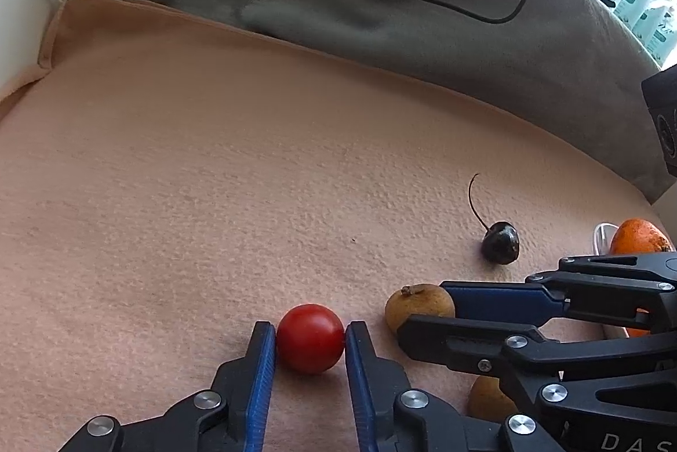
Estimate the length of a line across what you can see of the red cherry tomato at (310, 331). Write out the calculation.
Actual span ≈ 2.4 cm
Edge pixels: (310, 304), (310, 373)
Span in pixels = 373 − 304 = 69 px
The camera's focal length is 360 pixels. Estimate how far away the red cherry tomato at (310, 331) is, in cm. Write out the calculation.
Distance = focal length × actual span ÷ span in pixels = 360 × 2.4 ÷ 69 = 12.5 cm
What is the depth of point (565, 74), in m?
0.260
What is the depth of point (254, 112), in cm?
21.2
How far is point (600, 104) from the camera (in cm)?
28.7
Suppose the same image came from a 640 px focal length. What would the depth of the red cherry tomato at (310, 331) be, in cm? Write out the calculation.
Distance = focal length × actual span ÷ span in pixels = 640 × 2.4 ÷ 69 = 22.3 cm
